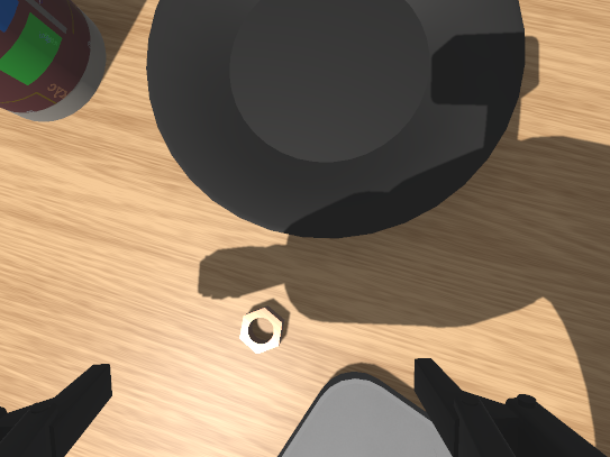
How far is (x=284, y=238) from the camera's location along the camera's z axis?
215 mm

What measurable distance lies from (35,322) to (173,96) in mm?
142

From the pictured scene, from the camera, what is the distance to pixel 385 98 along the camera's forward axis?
0.21m

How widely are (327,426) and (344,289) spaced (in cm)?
6.6

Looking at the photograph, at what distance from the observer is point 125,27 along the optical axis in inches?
9.06

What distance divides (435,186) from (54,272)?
0.20 metres

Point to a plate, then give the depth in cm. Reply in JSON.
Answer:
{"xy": [334, 81], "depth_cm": 21.5}

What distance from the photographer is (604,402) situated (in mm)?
199

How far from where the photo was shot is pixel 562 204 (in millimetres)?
207

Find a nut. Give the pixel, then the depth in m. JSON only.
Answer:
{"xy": [253, 338], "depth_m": 0.206}

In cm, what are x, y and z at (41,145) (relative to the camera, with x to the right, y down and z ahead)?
(-14.8, -4.6, 22.9)

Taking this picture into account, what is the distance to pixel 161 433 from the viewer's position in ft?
0.70

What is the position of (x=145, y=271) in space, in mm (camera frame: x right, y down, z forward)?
(-84, 23, 219)

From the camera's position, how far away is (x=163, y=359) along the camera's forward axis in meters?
0.21

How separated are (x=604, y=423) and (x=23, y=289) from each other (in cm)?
29.6

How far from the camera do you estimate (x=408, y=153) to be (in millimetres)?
205
